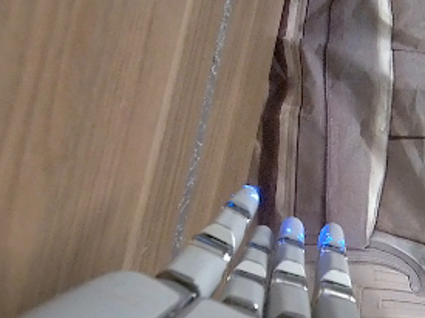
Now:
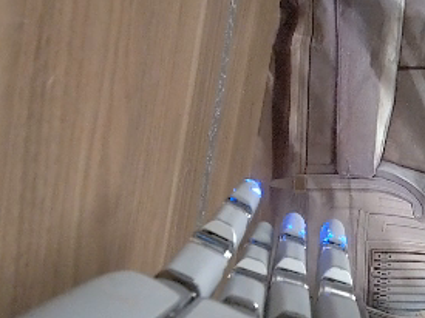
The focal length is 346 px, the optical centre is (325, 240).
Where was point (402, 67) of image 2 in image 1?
[393, 136]
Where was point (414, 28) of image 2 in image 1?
[404, 100]
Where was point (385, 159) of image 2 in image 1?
[379, 229]
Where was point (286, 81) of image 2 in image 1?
[274, 150]
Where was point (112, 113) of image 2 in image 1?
[18, 188]
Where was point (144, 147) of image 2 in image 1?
[76, 228]
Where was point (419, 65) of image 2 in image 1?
[410, 135]
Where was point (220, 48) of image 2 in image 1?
[196, 115]
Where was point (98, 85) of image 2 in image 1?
out of view
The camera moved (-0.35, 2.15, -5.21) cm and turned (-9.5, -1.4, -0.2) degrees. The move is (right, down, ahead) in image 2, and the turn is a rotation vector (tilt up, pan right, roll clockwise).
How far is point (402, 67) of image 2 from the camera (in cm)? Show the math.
In image 1: (393, 136)
Lens distortion: small, but non-square pixels can throw off triangulation
Depth by eye ≈ 61.1 cm
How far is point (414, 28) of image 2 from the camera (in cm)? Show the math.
In image 1: (404, 100)
Lens distortion: small, but non-square pixels can throw off triangulation
Depth by eye ≈ 59.1 cm
